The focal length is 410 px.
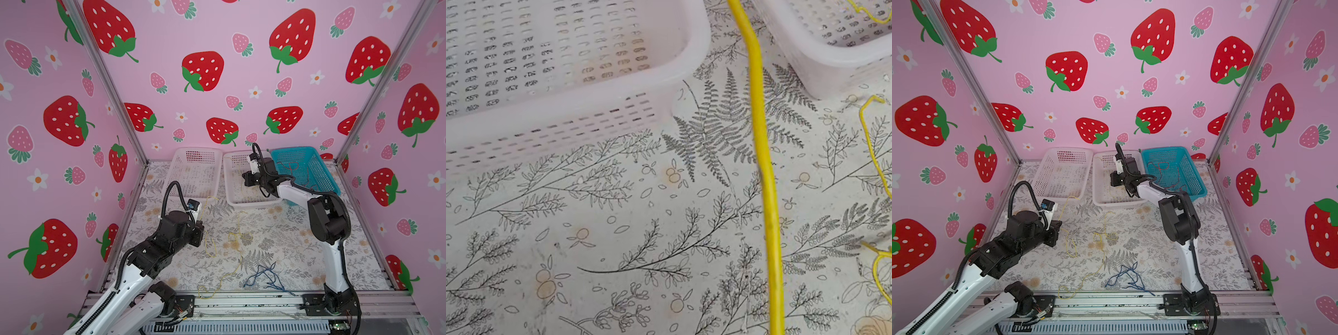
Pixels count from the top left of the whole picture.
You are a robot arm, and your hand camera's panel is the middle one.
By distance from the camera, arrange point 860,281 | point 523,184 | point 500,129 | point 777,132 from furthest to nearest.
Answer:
point 523,184 > point 777,132 > point 860,281 > point 500,129

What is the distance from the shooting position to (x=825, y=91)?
32.2 centimetres

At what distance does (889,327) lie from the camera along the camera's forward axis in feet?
0.871

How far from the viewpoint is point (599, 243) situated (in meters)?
0.333

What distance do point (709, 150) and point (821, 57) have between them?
130mm

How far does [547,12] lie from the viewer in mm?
430

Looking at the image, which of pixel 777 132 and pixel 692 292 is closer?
pixel 692 292

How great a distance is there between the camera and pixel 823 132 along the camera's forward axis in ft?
1.100

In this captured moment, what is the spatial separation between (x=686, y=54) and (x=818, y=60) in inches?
3.26

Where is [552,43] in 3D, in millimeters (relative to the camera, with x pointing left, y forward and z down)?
(99, 413, -107)

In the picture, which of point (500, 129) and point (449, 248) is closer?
point (500, 129)

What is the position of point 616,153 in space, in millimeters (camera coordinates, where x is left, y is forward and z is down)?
(39, 362, -12)

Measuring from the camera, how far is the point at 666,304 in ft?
1.001

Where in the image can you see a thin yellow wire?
(761, 153)

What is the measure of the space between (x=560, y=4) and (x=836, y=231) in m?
0.328

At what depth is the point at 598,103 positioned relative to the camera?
25.8cm

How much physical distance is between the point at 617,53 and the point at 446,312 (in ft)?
0.739

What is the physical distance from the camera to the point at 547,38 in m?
0.417
